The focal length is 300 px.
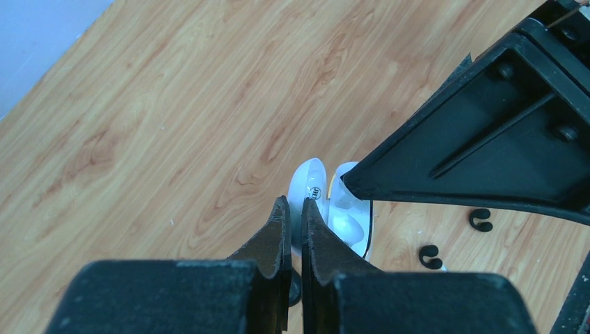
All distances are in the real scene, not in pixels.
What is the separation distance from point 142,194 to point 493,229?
0.42 m

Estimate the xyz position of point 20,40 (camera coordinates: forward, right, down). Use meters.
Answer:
(0.385, -0.361, -0.167)

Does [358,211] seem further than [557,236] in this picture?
No

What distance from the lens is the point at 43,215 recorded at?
0.38 meters

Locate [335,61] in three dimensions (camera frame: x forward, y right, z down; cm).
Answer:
(40.4, 4.7, -14.6)

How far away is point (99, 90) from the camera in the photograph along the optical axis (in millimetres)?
416

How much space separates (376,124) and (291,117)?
10.7 centimetres

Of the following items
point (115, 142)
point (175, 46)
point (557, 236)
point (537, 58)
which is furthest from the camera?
point (175, 46)

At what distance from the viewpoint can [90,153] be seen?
0.39m

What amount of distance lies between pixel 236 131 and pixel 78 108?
0.23m

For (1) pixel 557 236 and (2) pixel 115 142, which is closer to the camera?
(1) pixel 557 236

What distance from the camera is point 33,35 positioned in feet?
1.29

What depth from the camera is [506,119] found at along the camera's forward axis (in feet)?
0.36

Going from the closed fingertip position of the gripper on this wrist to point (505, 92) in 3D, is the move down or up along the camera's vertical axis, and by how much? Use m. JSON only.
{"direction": "up", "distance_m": 0.046}

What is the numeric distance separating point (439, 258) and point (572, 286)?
0.14 m

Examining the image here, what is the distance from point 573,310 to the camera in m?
0.32

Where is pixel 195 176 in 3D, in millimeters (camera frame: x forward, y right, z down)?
(377, -132, 8)

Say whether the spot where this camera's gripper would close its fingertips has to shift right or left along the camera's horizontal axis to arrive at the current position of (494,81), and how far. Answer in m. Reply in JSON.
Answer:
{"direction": "right", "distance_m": 0.072}

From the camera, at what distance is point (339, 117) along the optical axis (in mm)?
384

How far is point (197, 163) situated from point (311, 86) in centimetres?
17.8

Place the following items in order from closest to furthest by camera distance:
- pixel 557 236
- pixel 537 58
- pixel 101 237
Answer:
pixel 537 58, pixel 557 236, pixel 101 237

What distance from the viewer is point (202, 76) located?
1.349 ft

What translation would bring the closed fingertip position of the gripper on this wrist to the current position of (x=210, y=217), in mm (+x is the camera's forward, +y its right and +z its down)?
(214, -107, 40)

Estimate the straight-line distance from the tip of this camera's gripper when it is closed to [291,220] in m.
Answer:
0.04

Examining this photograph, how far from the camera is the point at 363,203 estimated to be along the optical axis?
147mm

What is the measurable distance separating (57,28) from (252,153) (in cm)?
32.8

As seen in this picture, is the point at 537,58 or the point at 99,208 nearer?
the point at 537,58
